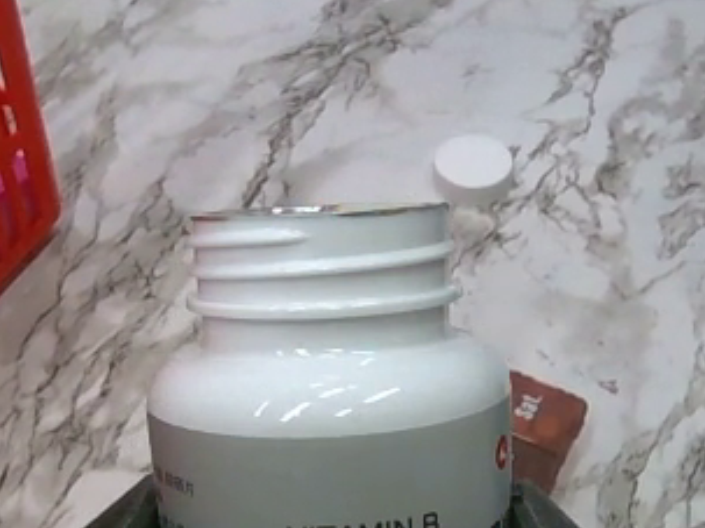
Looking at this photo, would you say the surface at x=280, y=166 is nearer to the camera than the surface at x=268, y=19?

yes

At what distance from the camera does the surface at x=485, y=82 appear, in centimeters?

51.7 cm

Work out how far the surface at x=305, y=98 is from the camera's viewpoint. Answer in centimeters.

51.5 cm

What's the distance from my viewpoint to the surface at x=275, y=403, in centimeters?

10.2 cm

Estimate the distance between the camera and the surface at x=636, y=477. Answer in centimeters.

34.5 cm

